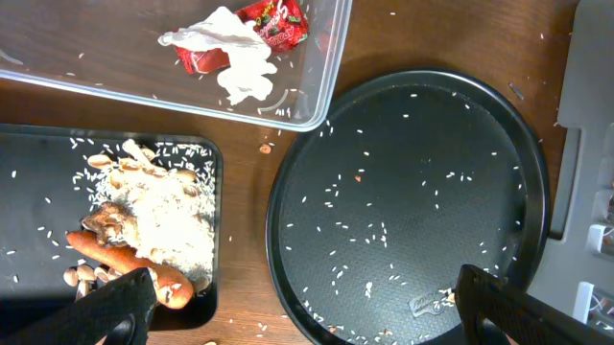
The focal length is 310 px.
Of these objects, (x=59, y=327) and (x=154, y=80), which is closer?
(x=59, y=327)

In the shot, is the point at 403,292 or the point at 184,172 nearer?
the point at 184,172

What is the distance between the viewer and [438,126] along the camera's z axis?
0.372m

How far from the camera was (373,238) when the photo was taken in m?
0.370

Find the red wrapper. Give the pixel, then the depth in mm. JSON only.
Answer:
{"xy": [278, 18], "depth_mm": 305}

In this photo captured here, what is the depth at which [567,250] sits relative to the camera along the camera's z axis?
0.386 m

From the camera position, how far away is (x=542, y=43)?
0.396 meters

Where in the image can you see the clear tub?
[96, 58]

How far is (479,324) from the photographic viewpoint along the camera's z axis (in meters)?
0.084

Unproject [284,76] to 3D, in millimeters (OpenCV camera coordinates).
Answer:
(-26, -104, 332)

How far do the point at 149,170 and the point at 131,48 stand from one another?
0.119 m

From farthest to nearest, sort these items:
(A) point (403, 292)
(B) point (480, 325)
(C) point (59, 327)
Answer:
(A) point (403, 292), (B) point (480, 325), (C) point (59, 327)

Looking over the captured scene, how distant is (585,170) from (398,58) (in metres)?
0.267

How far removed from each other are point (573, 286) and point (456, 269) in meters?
0.136

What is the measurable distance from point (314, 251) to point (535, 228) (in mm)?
300

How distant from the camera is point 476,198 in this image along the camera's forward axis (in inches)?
15.49

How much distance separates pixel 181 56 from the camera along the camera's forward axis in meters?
0.300

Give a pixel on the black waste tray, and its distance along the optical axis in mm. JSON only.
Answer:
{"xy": [58, 191], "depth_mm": 297}

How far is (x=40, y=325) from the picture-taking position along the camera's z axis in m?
0.061

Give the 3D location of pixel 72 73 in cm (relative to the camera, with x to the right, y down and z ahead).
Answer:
(-22.4, -9.5, 29.2)
